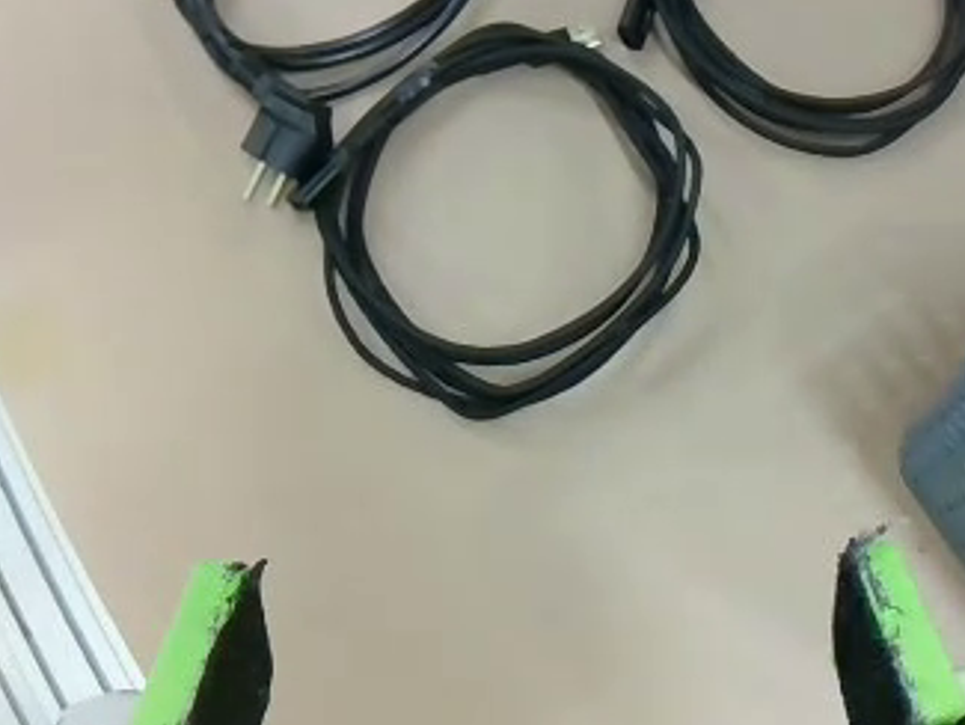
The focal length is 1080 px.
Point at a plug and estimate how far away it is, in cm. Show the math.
Location: (289, 138)
Edge pixels: (246, 137), (327, 154)
Size in pixels = sqrt((327 - 246)^2 + (154 - 137)^2) = 83 px
True size: about 3.6 cm
Depth = focal length * true size / size in pixels = 1080 * 3.6 / 83 = 46.8 cm
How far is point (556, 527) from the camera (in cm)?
41.9
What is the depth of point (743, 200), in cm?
46.2
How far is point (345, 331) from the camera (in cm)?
44.3
